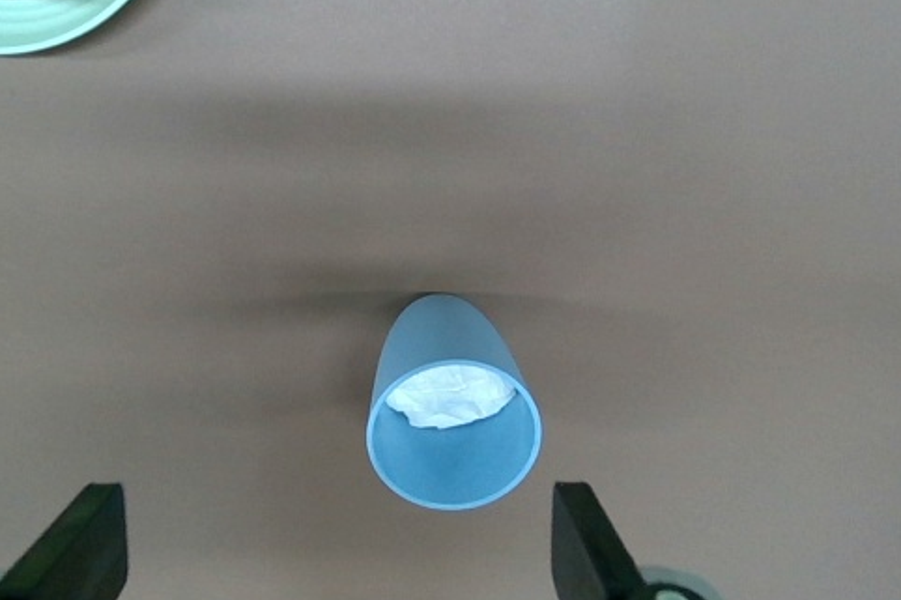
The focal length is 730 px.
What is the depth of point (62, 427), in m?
0.439
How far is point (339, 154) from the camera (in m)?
0.389
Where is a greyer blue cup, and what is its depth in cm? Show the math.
Location: (462, 468)
Edges: (398, 317), (487, 503)
Span in pixels = √((487 − 398)² + (503 − 317)²) = 206 px
True span ≈ 10.2 cm
Distance from the camera = focal length × true span ÷ span in pixels = 730 × 10.2 ÷ 206 = 36.1 cm
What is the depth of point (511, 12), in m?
0.368
